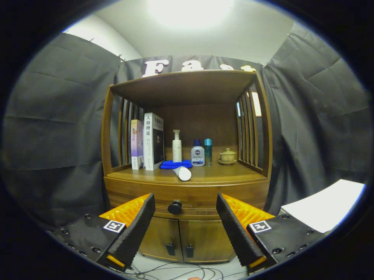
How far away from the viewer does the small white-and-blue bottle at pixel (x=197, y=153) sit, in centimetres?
56.6
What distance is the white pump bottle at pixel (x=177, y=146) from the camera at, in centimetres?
59.3
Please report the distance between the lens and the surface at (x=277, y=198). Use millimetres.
802
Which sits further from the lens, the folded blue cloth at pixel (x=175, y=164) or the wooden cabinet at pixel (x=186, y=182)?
folded blue cloth
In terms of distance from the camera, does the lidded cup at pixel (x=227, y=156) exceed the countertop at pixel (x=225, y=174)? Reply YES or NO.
YES
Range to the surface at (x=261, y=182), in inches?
11.5
